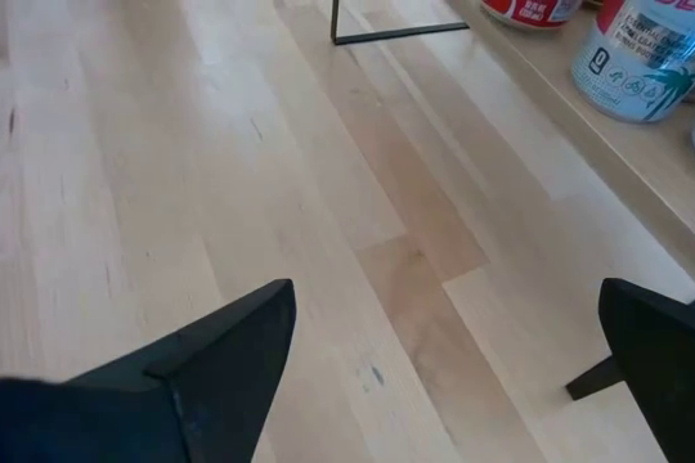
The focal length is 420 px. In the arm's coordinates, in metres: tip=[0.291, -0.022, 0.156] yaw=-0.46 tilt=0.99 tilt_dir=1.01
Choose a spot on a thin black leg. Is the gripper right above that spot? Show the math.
Thin black leg: at (601, 377)
Going straight down, the gripper lands at: (381, 423)
Error right in the image: about 0.130 m
Error up in the image: about 0.024 m
Image right, in the arm's axes = (cos(yaw), sin(yaw)) = (cos(-0.46), sin(-0.46)) = (0.896, -0.444)
Image up, in the arm's axes = (-sin(yaw), cos(yaw)) = (0.444, 0.896)
Move = error right * image right + error up * image up = 0.130 * (0.896, -0.444) + 0.024 * (0.444, 0.896) = (0.127, -0.036) m
New position = tip + move = (0.291, -0.022) + (0.127, -0.036) = (0.418, -0.058) m
Length of the move = sqrt(0.127^2 + (-0.036)^2) = 0.132 m
Lined up (within 0.02 m)? 0.132 >= 0.02, so no
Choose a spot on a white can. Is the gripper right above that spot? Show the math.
White can: at (658, 40)
Going straight down, the gripper lands at: (381, 423)
Error right in the image: about 0.093 m
Error up in the image: about 0.118 m
Image right, in the arm's axes = (cos(yaw), sin(yaw)) = (cos(-0.46), sin(-0.46)) = (0.896, -0.444)
Image up, in the arm's axes = (-sin(yaw), cos(yaw)) = (0.444, 0.896)
Move = error right * image right + error up * image up = 0.093 * (0.896, -0.444) + 0.118 * (0.444, 0.896) = (0.136, 0.064) m
New position = tip + move = (0.291, -0.022) + (0.136, 0.064) = (0.427, 0.042) m
Length of the move = sqrt(0.136^2 + 0.064^2) = 0.150 m
Lined up (within 0.02 m)? 0.150 >= 0.02, so no
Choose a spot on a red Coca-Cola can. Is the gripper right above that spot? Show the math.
Red Coca-Cola can: at (538, 19)
Going straight down, the gripper lands at: (381, 423)
Error right in the image: about 0.065 m
Error up in the image: about 0.180 m
Image right, in the arm's axes = (cos(yaw), sin(yaw)) = (cos(-0.46), sin(-0.46)) = (0.896, -0.444)
Image up, in the arm's axes = (-sin(yaw), cos(yaw)) = (0.444, 0.896)
Move = error right * image right + error up * image up = 0.065 * (0.896, -0.444) + 0.180 * (0.444, 0.896) = (0.138, 0.132) m
New position = tip + move = (0.291, -0.022) + (0.138, 0.132) = (0.429, 0.110) m
Length of the move = sqrt(0.138^2 + 0.132^2) = 0.191 m
Lined up (within 0.02 m)? 0.191 >= 0.02, so no
